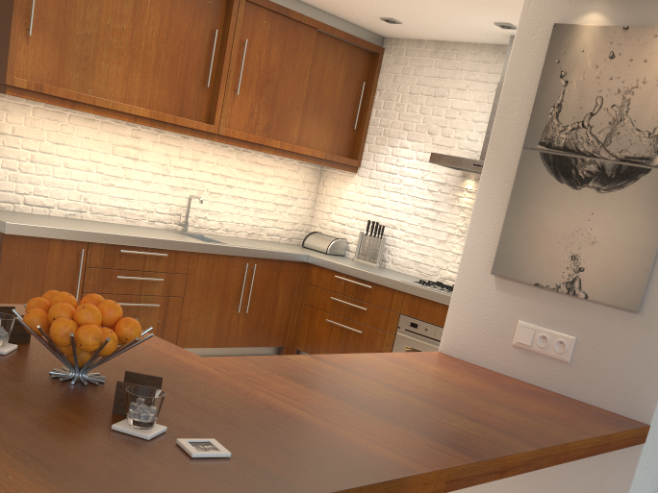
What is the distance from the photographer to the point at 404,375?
3101 millimetres

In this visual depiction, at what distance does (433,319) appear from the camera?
635 cm

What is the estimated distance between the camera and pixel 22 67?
534 centimetres

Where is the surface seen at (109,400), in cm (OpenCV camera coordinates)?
(-55, 38, 208)

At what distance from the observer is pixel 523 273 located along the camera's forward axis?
3.49m

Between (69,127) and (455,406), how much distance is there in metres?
4.23

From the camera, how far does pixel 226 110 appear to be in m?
6.51

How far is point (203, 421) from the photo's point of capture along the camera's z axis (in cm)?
206

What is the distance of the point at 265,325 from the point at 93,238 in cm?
186

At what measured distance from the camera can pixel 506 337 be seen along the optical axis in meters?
3.54

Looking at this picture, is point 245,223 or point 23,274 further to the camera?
point 245,223

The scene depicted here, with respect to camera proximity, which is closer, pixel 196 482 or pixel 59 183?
pixel 196 482

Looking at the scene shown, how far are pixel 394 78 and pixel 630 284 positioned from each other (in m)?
4.67

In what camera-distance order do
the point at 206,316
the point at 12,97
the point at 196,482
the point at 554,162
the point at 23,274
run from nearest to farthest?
the point at 196,482 < the point at 554,162 < the point at 23,274 < the point at 12,97 < the point at 206,316

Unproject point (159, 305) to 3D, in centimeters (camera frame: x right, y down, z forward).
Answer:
(-124, 43, 614)

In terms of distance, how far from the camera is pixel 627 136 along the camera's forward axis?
3.27 metres

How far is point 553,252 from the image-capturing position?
134 inches

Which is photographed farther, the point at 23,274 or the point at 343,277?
the point at 343,277

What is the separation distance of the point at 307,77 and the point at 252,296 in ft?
5.94

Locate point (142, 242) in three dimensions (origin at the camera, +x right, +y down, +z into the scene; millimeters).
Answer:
(-1303, -22, 5961)

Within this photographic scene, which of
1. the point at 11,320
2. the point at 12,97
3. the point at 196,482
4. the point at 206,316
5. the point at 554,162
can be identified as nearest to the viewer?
the point at 196,482

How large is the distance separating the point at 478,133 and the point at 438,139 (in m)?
0.39

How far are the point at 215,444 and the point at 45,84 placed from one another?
4156 millimetres
